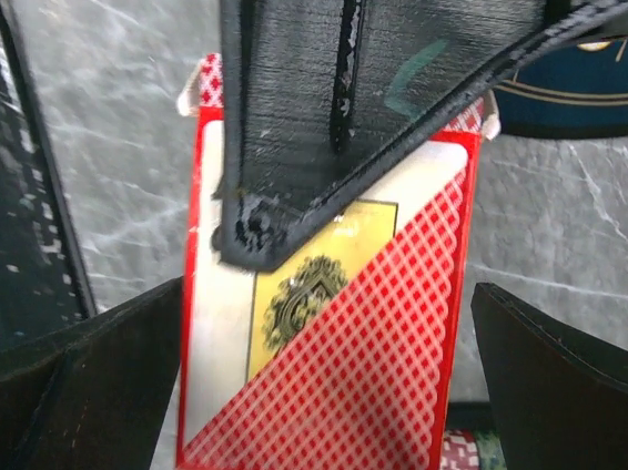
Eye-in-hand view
- fingertip-to-red lattice-printed cardboard playing-card box at pixel (317, 338) distance: 38 millimetres
